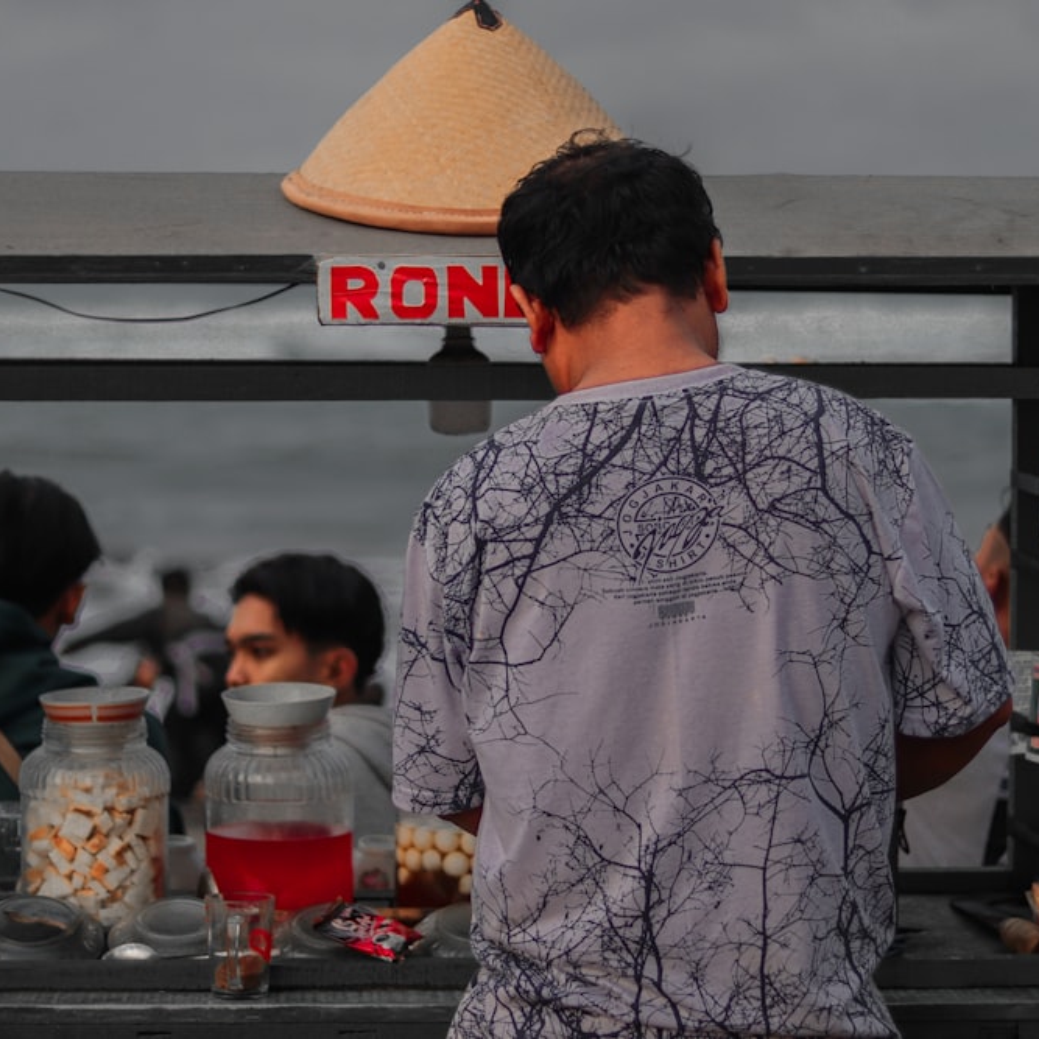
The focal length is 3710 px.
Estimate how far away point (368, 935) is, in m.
5.297
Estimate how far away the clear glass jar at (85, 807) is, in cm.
559.4
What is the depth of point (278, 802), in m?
5.738
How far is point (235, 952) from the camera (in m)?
5.113
